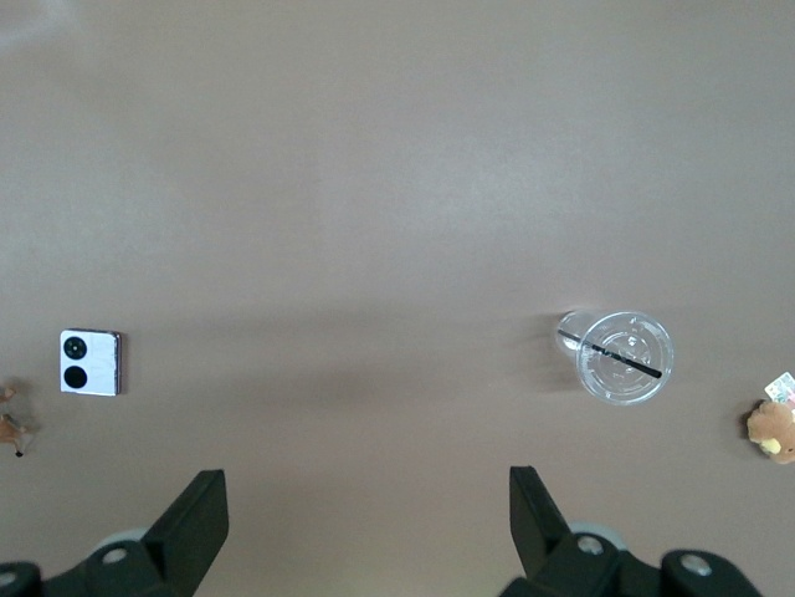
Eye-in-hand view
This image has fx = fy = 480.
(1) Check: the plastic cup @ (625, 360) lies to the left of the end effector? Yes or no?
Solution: no
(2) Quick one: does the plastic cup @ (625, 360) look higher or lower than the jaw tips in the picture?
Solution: higher
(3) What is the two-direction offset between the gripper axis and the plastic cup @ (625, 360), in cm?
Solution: right 24.2 cm and down 3.8 cm
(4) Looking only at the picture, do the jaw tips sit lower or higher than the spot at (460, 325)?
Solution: lower
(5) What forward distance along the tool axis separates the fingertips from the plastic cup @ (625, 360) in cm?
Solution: 31.7 cm
